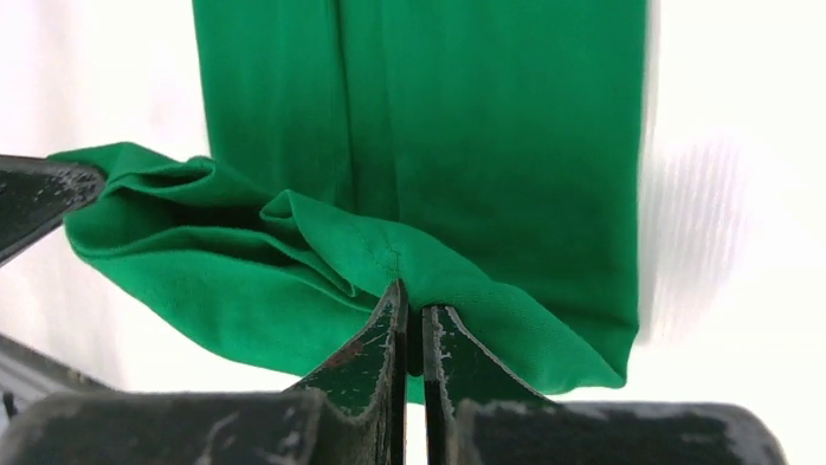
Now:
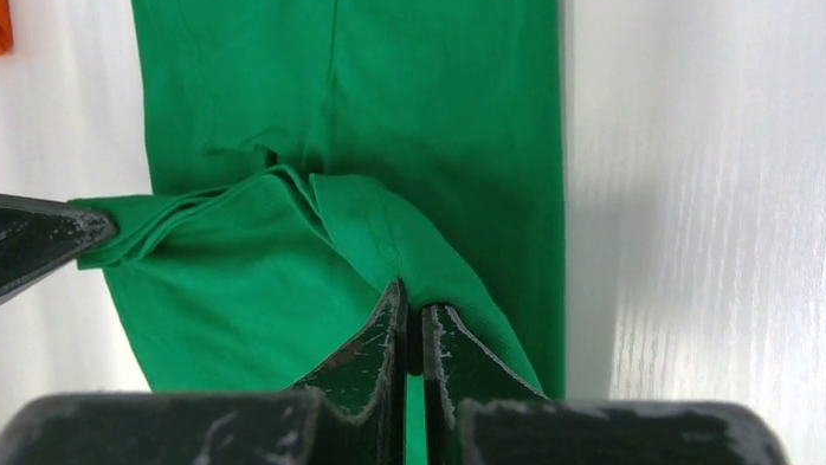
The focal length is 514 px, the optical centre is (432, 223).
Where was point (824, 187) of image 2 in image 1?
out of view
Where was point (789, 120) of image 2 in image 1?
out of view
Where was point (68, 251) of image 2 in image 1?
moved
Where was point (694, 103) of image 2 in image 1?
out of view
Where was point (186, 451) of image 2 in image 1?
on the gripper
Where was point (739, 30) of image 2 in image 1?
out of view
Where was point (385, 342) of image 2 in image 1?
on the gripper
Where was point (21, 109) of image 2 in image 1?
out of view
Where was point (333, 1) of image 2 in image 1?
out of view
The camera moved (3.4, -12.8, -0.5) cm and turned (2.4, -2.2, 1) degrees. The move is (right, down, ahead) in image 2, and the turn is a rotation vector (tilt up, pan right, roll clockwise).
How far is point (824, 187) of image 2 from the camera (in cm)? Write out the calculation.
Same point in image 1: out of view, so can't triangulate
Estimated depth ~ 14.2 cm
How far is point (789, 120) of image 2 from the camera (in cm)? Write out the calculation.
Same point in image 1: out of view, so can't triangulate
Estimated depth ~ 14.3 cm
